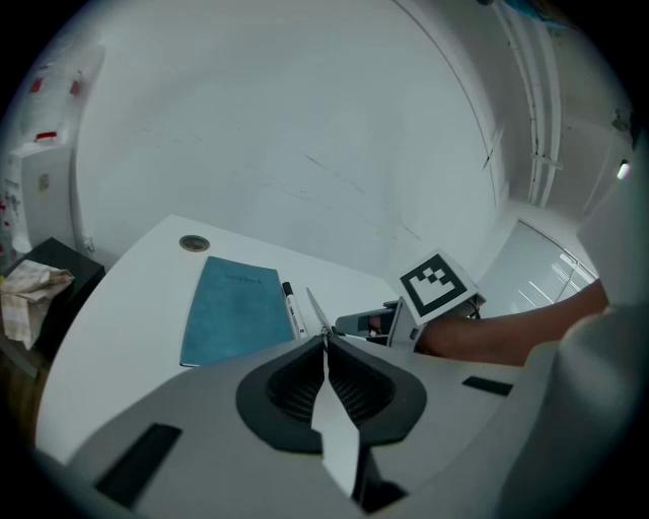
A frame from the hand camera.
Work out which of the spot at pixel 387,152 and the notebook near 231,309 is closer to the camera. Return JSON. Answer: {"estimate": "notebook near 231,309"}
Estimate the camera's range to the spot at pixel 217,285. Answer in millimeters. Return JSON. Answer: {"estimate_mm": 223}
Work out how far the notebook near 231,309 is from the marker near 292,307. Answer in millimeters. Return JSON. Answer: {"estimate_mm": 107}
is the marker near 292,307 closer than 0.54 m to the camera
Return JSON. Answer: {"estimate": true}
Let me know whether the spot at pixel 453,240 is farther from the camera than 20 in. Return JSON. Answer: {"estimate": true}
